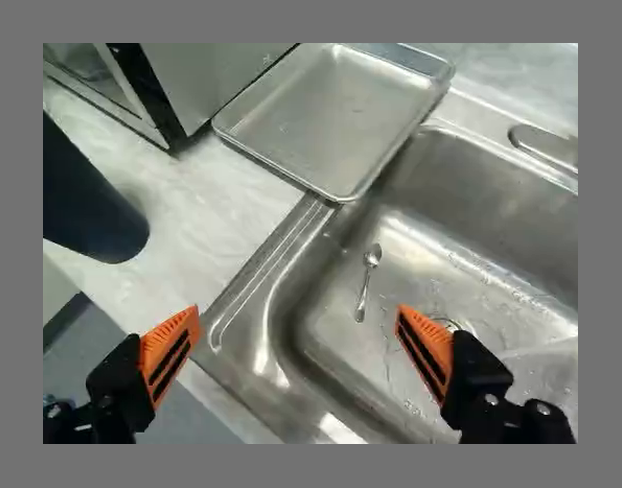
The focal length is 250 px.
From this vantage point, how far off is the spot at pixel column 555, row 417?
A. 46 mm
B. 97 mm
B
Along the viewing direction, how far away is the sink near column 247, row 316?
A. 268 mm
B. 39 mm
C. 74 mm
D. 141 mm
A
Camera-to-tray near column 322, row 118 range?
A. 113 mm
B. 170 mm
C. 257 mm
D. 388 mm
D
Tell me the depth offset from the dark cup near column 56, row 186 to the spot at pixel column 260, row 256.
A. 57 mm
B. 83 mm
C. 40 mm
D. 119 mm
D
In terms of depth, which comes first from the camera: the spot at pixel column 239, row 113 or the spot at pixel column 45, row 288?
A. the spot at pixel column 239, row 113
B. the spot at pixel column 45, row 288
A
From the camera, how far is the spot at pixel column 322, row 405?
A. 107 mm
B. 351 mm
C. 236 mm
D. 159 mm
C
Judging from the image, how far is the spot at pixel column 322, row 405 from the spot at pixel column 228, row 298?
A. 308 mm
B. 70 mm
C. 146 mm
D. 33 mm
C
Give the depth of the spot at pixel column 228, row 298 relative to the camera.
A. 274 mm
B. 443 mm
A
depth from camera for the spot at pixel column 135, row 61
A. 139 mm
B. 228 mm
B
